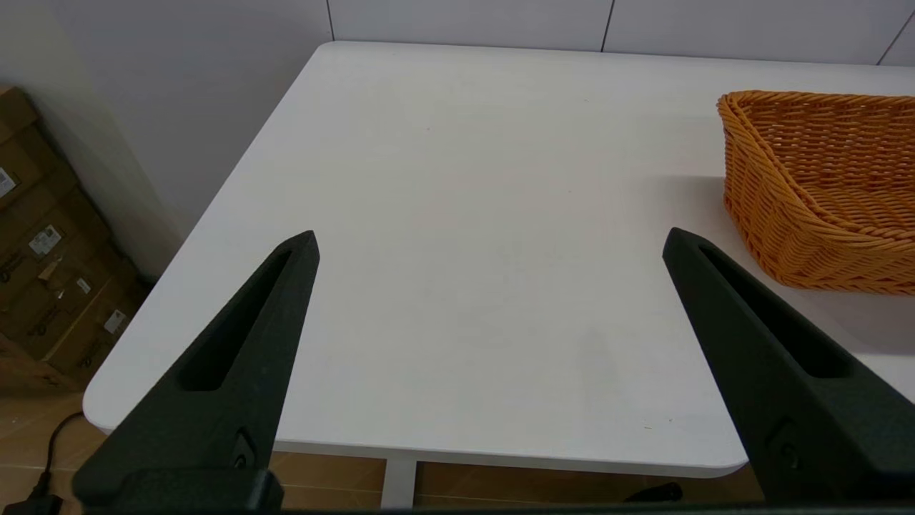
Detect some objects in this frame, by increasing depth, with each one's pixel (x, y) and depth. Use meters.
- brown wicker basket: [820, 188], 0.453 m
- brown cardboard box: [26, 157], 0.881 m
- brown cardboard box: [29, 208], 0.903 m
- brown cardboard box: [34, 322], 0.952 m
- brown cardboard box: [66, 237], 0.992 m
- brown cardboard box: [17, 375], 1.034 m
- brown cardboard box: [78, 377], 1.079 m

